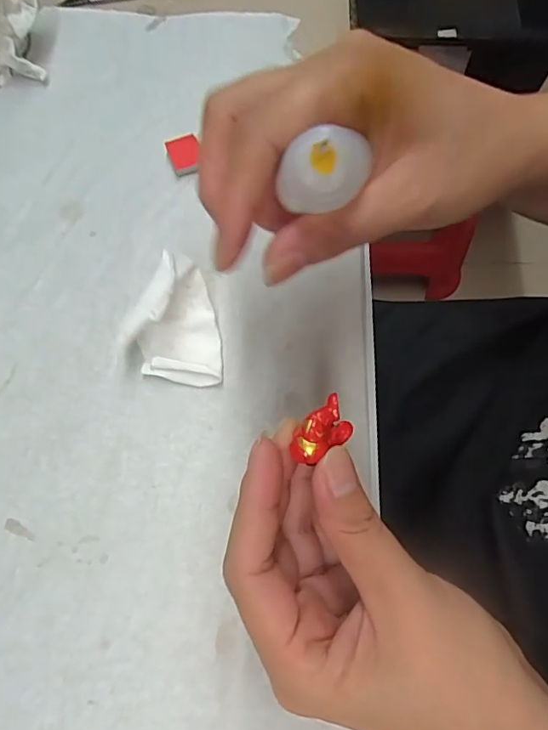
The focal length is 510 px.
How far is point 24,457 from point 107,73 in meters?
0.234

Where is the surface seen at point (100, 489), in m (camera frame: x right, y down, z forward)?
(-0.076, 0.056, 0.223)

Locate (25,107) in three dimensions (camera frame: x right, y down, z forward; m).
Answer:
(-0.145, -0.150, 0.311)

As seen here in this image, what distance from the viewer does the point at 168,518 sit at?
0.218 m

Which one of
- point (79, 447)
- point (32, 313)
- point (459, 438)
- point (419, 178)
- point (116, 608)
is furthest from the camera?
point (459, 438)

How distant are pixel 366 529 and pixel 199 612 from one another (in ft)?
0.301

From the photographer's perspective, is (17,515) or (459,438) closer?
(17,515)

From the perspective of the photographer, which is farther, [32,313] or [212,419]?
[32,313]

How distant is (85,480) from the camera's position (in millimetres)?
225

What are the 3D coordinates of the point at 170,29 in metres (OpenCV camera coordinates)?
(-0.064, -0.208, 0.330)

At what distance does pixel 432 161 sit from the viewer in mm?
159

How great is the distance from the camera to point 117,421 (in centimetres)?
23.5

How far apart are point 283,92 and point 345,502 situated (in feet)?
0.411

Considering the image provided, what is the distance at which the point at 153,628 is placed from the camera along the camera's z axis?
202mm

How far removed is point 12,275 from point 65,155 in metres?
0.081

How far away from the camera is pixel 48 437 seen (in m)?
0.233

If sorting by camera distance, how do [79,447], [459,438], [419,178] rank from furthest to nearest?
[459,438]
[79,447]
[419,178]

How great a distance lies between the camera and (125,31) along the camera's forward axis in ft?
1.078

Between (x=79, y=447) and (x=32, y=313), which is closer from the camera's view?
(x=79, y=447)

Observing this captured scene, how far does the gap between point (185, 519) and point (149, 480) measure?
24 mm

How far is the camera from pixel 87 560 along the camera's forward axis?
0.696ft

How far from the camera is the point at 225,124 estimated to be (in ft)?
0.552

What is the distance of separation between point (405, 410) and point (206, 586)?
16.5 cm
